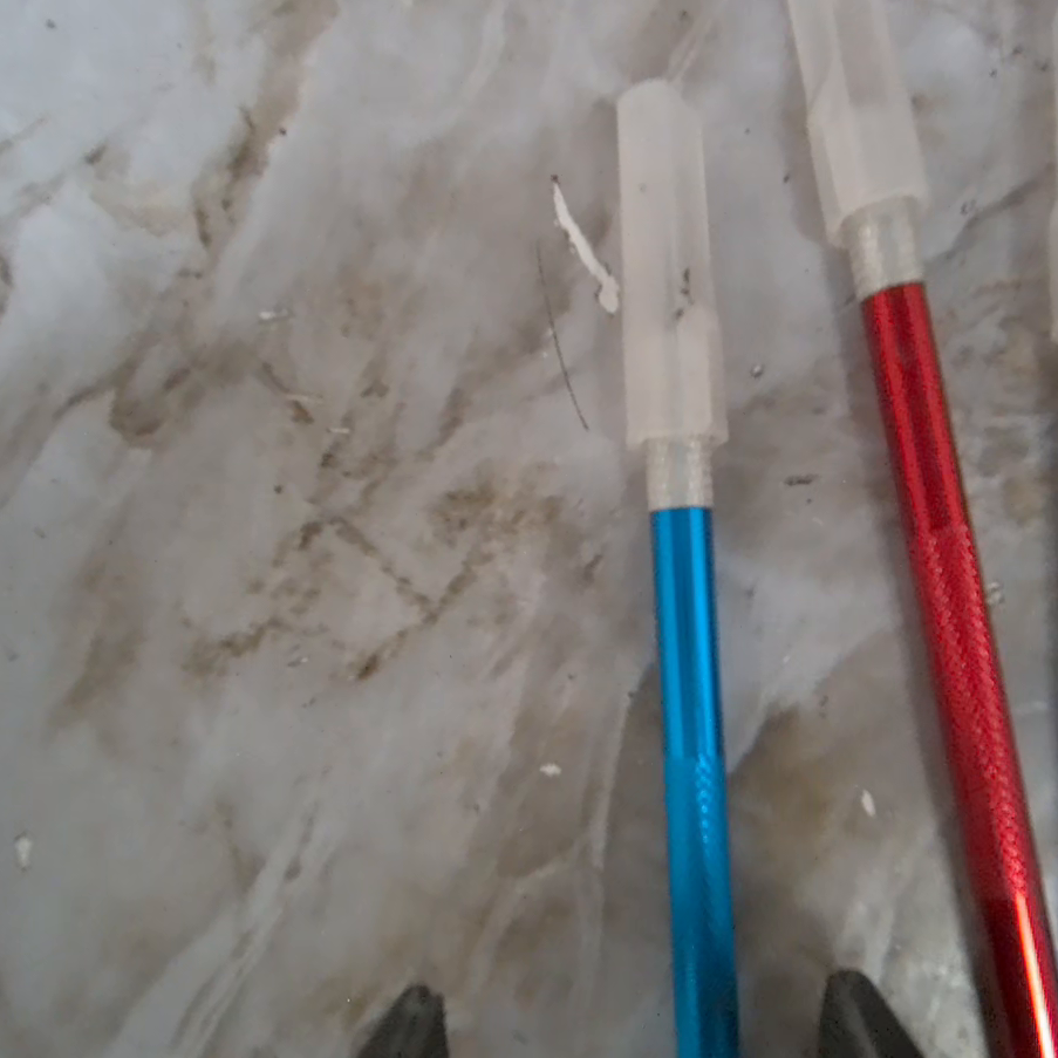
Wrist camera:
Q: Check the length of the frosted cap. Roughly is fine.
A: 0.05 m
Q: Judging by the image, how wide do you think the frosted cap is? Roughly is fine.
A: 0.01 m
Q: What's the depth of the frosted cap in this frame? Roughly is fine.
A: 0.10 m
